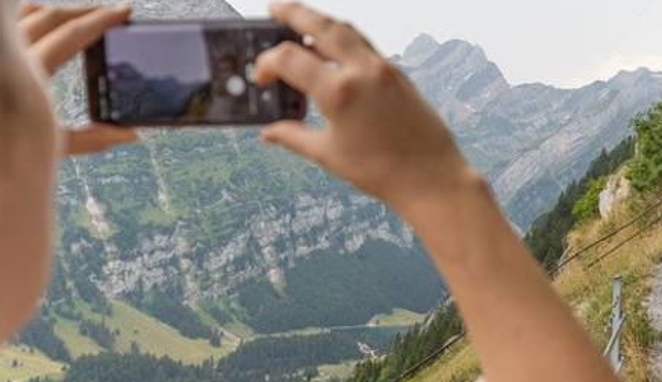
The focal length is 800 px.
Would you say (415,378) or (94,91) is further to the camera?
(415,378)

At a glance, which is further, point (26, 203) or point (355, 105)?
point (355, 105)

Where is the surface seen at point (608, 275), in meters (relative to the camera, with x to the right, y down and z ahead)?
(7.58, 2.29, 21.12)

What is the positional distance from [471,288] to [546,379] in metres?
0.17

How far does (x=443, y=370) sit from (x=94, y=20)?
24176 mm

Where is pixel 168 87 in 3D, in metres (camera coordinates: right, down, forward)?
(-0.29, -0.19, 1.50)

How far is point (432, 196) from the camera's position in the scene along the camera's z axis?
1.19 meters

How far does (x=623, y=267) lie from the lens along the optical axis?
20550 mm

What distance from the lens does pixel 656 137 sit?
28566 millimetres

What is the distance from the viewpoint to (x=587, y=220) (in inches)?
1541

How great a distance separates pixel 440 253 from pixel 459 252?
0.10ft

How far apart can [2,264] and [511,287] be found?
685mm

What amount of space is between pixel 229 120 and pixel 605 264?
75.8ft

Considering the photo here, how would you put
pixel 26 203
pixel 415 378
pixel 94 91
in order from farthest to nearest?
1. pixel 415 378
2. pixel 94 91
3. pixel 26 203

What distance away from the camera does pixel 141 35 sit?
1.48 metres

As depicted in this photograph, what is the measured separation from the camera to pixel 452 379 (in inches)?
786

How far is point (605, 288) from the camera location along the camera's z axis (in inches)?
745

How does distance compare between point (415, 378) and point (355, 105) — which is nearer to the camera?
point (355, 105)

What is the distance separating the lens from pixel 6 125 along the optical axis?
813 millimetres

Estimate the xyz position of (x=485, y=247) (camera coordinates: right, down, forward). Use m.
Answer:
(0.23, 0.08, 1.17)

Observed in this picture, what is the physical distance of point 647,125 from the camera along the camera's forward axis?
29.1 metres

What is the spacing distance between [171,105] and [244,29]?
193 mm

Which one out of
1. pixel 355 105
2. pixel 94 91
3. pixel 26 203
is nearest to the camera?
pixel 26 203
